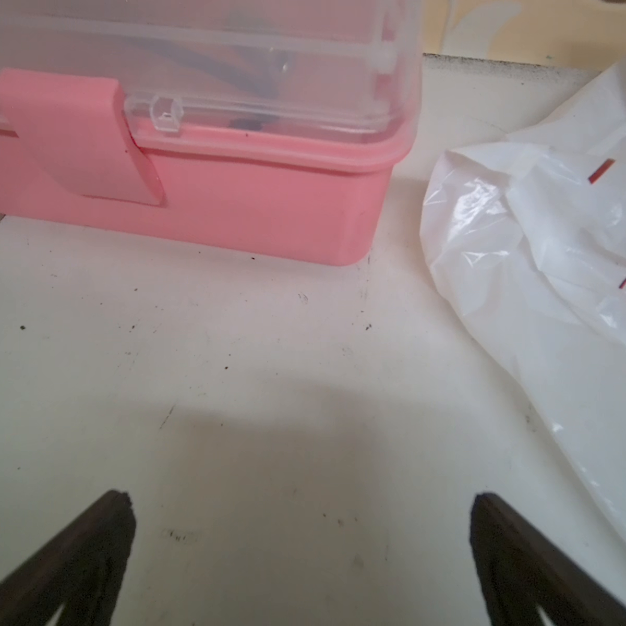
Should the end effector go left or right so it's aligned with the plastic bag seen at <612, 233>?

right

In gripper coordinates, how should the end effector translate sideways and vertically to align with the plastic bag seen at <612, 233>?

147 mm to the right and 45 mm up

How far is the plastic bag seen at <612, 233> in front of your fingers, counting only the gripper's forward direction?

101 mm

